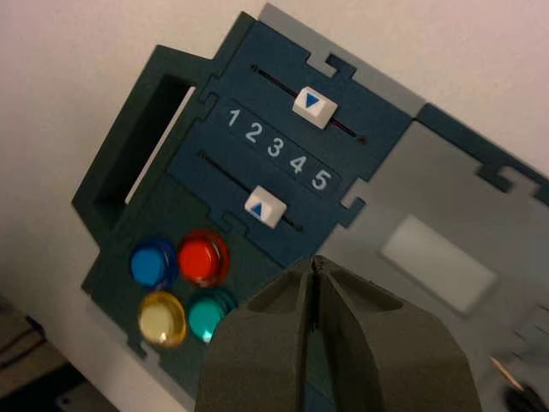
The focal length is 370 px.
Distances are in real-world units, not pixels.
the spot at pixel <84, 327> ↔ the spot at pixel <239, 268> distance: 0.24 m
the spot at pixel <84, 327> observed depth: 0.36 m
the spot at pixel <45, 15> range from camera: 0.36 m
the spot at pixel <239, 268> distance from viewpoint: 0.21 m
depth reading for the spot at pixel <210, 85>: 0.21 m
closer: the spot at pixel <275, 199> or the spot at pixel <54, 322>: the spot at pixel <275, 199>
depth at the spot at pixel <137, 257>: 0.22 m
